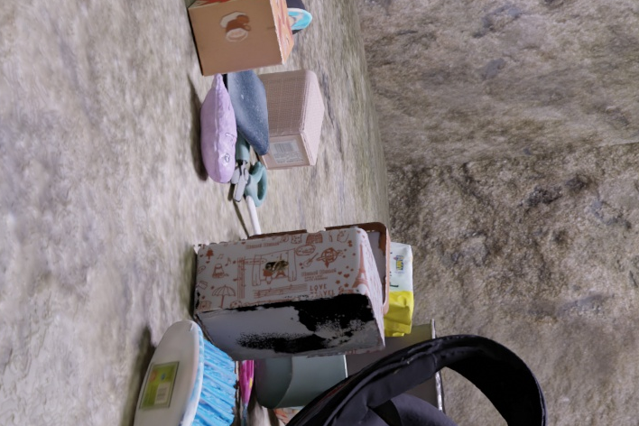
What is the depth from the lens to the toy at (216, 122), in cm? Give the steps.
Opposite edges: (219, 74), (219, 183)
Real span across the view ≈ 11.6 cm
Apparent span = 183 - 74 = 109 px
Focal length ≈ 830 px
Depth = focal length * real span / apparent span = 830 * 11.6 / 109 = 88.3 cm
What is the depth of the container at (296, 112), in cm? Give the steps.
Opposite edges: (289, 71), (294, 167)
Real span across the view ≈ 13.5 cm
Apparent span = sqrt((294 - 289)^2 + (167 - 71)^2) = 96 px
Depth = focal length * real span / apparent span = 830 * 13.5 / 96 = 116.7 cm
